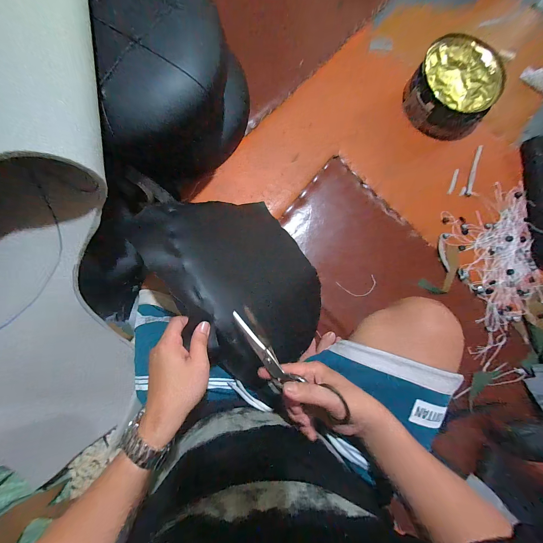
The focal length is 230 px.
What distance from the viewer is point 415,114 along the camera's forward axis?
0.725 meters

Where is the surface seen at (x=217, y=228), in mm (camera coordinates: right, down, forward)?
(-123, -99, 531)

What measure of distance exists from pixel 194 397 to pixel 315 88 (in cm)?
91.1

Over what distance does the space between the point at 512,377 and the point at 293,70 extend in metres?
1.169

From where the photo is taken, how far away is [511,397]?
66.1cm

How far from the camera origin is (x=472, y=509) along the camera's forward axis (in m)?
0.259

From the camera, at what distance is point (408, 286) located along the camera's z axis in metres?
0.691

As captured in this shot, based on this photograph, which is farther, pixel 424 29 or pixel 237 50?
pixel 424 29

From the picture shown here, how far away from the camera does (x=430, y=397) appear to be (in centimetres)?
34.4

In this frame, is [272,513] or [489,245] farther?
[489,245]

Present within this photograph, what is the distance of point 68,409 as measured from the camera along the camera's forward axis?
54.3cm

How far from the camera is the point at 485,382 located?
68.2 centimetres

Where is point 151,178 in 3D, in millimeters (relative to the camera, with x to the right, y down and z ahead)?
(-318, -248, 614)

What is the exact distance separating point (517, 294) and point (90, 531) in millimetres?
1067

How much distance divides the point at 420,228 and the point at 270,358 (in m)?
0.704

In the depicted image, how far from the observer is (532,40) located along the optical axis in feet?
2.514

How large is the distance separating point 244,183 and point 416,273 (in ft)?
1.931

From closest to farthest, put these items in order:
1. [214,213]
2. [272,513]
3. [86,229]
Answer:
[272,513] → [86,229] → [214,213]

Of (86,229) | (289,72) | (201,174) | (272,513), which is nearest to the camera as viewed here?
(272,513)

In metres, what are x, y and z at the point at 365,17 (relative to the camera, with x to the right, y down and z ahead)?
(0.329, -0.889, 0.808)

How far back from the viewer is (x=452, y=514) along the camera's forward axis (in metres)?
0.252

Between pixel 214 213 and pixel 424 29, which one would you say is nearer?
pixel 214 213

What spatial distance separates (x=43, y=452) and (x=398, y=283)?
97.7 centimetres
